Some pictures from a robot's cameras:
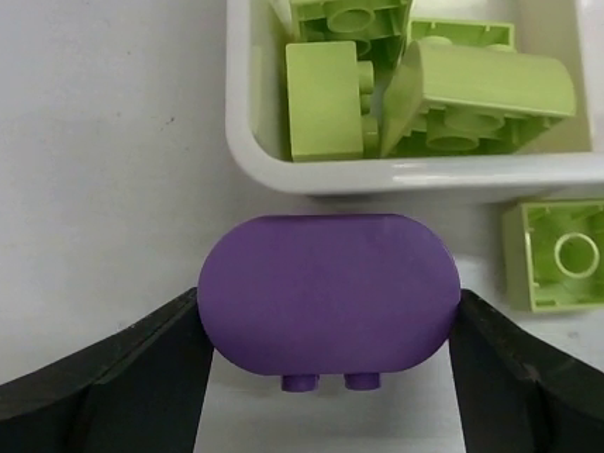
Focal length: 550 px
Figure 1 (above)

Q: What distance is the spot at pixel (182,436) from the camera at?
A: 12.1 cm
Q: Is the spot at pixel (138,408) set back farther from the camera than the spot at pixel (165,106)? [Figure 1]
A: no
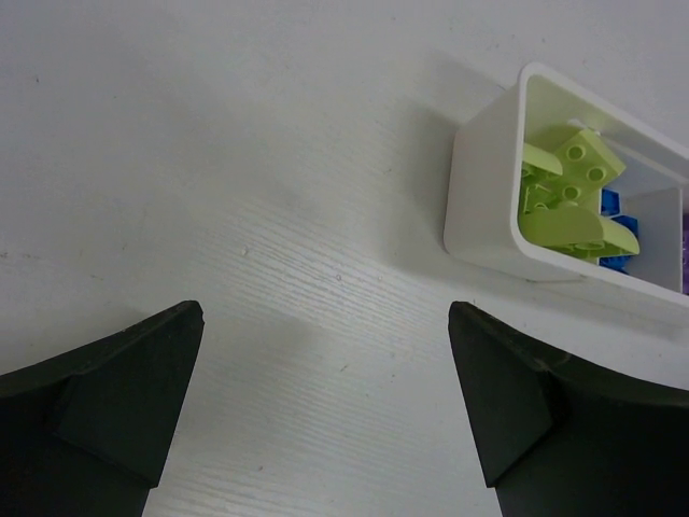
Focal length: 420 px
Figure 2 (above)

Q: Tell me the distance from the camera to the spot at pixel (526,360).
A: 9.1 cm
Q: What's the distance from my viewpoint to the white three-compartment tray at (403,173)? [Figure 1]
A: 11.5 cm
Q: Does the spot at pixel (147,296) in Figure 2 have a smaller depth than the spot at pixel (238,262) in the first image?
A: no
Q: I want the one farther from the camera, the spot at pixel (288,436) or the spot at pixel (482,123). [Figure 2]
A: the spot at pixel (482,123)
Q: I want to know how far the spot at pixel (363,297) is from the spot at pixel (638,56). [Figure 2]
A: 34.0 cm
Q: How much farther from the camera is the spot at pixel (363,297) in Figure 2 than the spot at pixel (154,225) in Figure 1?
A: 3.6 cm
